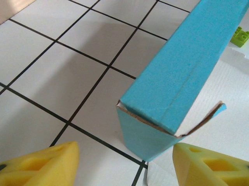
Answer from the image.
Determine the left-right offset of the tiny green scrap located at [241, 37] from the fingertips. I need it in meters. Use a full sentence.
Seen from the wrist camera, the tiny green scrap located at [241, 37] is offset from the fingertips by 0.202m to the right.
How far above or below the gripper's pointing line does the tiny green scrap located at [241, 37] sit in the in-hand camera? I need it in meters. Use a full sentence.
In tool coordinates, the vertical delta from the gripper's pointing axis to the tiny green scrap located at [241, 37] is 0.043m up.
Along the gripper's pointing direction, would the tiny green scrap located at [241, 37] lie beyond a 0.12m advance?
yes
